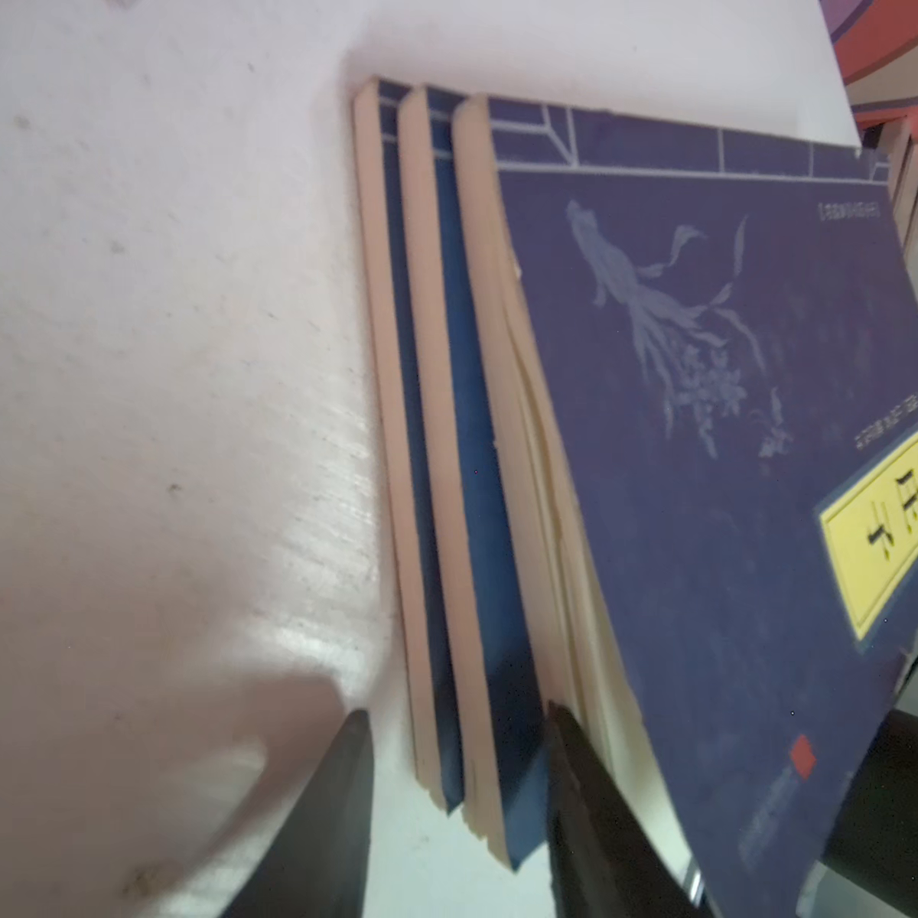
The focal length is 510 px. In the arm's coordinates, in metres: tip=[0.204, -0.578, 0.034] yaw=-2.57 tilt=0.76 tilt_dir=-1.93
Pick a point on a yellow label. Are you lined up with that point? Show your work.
Yellow label: at (893, 511)
Going straight down, the gripper lands at: (456, 741)
Gap right in the picture ~ 0.152 m
Gap up in the picture ~ 0.029 m
Picture right, in the arm's axes = (cos(yaw), sin(yaw)) = (cos(-2.57), sin(-2.57)) = (-0.841, -0.541)
Picture up, in the arm's axes = (-sin(yaw), cos(yaw)) = (0.541, -0.841)
Move = gap right * picture right + gap up * picture up = 0.152 * (-0.841, -0.541) + 0.029 * (0.541, -0.841) = (-0.112, -0.107) m
Goal = tip + move = (0.204, -0.578) + (-0.112, -0.107) = (0.092, -0.685) m
Length of the move = sqrt((-0.112)**2 + (-0.107)**2) = 0.155 m
Lined up (within 0.02 m)? 0.155 >= 0.02, so no
